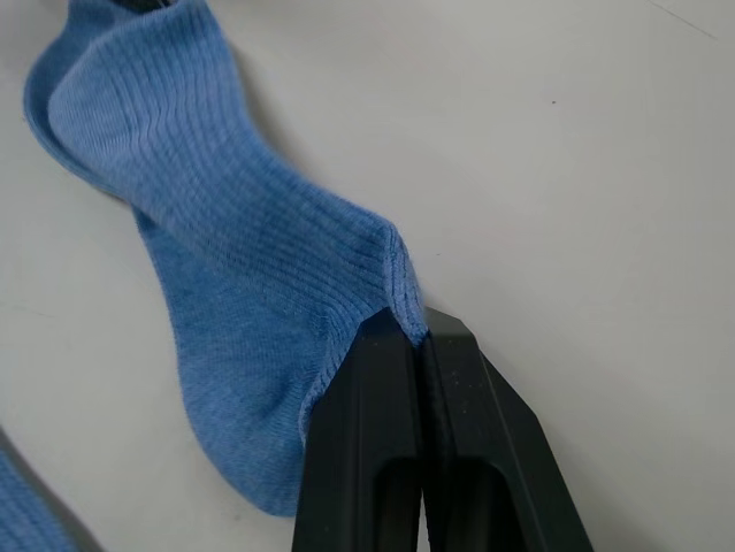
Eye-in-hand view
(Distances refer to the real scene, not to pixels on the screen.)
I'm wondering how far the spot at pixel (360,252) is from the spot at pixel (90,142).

9.7 centimetres.

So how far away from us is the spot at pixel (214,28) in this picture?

13.8 centimetres.

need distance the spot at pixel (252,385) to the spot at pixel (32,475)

6.8 centimetres.

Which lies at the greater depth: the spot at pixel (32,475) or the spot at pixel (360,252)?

The spot at pixel (32,475).

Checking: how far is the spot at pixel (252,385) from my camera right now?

10.3 centimetres.

